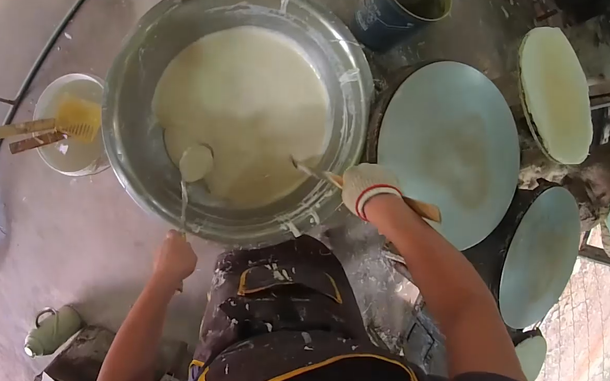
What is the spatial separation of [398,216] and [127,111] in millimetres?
563

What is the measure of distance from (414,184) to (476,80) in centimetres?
26.7

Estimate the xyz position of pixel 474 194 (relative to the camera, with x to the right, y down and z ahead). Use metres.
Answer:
(0.373, 0.019, 0.633)

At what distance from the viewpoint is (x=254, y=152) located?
29.81 inches

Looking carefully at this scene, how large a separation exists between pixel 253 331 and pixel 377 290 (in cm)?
128.6

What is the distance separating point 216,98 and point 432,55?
1.367m

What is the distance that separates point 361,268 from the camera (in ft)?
4.895

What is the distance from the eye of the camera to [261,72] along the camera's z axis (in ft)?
2.314

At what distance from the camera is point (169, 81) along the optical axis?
2.230 feet

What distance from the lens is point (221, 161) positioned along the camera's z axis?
0.747 meters

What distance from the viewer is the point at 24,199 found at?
111.4 centimetres

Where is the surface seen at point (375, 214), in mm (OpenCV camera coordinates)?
(101, 35, 450)

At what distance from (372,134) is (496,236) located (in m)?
0.426

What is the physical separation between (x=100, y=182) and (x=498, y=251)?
1.505 metres

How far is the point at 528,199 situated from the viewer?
69.5 centimetres

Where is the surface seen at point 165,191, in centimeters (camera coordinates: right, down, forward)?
(-31.7, 0.8, 68.4)

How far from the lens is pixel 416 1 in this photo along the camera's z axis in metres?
1.301

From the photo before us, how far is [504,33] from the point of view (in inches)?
61.57
